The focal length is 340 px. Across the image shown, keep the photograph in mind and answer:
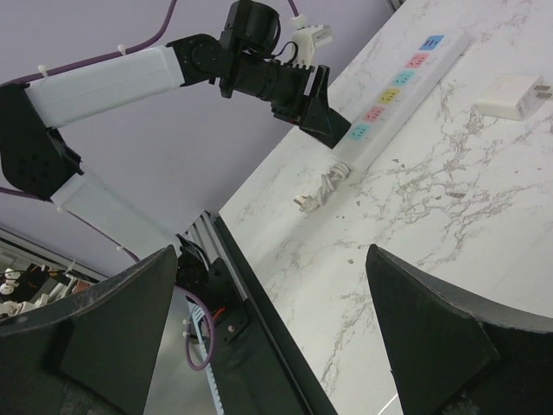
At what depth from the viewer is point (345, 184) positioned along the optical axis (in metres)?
0.60

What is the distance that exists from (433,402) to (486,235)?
36.4 cm

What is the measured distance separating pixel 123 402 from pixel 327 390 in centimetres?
37.2

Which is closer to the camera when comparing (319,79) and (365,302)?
(365,302)

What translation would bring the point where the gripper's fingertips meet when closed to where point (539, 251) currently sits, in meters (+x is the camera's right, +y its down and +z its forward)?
(0.275, 0.023, 0.196)

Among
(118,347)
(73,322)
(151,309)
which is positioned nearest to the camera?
(73,322)

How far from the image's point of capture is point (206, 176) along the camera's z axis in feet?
2.84

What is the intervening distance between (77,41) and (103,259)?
1.610 ft

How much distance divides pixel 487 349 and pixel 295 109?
0.51 meters

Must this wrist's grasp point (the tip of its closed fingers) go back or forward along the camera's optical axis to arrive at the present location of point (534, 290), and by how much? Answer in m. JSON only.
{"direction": "forward", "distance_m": 0.181}

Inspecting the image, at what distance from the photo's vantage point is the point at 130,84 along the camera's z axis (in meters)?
0.42

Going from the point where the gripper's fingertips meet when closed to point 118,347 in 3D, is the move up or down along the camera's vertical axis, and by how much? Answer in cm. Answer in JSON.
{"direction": "down", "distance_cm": 1.9}

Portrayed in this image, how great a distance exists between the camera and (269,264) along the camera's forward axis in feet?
2.01

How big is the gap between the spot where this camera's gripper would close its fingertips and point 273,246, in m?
0.49

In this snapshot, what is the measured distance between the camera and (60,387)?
0.07 m

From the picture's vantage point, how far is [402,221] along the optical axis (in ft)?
1.56

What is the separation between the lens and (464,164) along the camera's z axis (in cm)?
45.8

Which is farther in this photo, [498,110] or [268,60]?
[268,60]

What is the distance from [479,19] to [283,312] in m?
0.62

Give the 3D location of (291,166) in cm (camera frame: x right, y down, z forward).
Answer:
(3.6, -9.2, 74.0)

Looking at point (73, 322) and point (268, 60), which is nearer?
point (73, 322)

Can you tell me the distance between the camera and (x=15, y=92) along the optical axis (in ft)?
1.19

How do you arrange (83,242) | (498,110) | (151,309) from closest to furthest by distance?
(151,309)
(498,110)
(83,242)

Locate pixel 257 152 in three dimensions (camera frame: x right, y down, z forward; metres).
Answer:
(-0.045, -0.146, 0.890)

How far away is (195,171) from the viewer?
2.777 feet

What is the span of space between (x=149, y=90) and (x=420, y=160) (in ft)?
1.31

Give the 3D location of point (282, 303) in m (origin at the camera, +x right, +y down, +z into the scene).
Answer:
(0.013, 0.152, 0.542)
